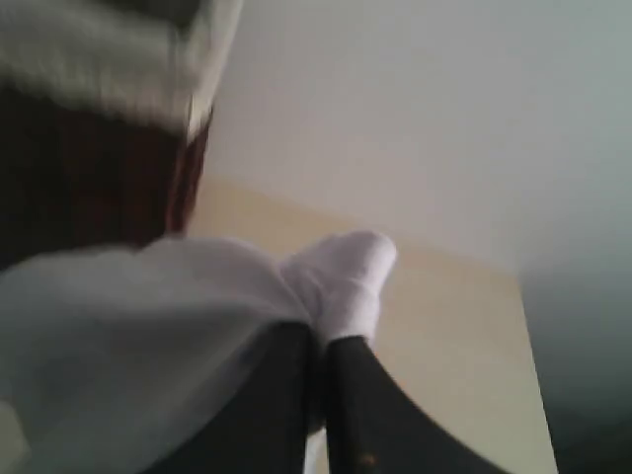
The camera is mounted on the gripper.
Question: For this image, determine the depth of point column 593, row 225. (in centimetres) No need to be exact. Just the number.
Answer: 73

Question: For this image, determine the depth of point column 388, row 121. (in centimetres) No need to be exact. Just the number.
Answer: 65

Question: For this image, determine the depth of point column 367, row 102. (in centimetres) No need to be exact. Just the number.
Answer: 63

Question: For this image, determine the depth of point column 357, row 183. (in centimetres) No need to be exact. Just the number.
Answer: 74

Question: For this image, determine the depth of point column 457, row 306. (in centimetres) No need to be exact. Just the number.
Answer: 77

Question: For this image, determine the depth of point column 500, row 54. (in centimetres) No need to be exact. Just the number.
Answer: 55

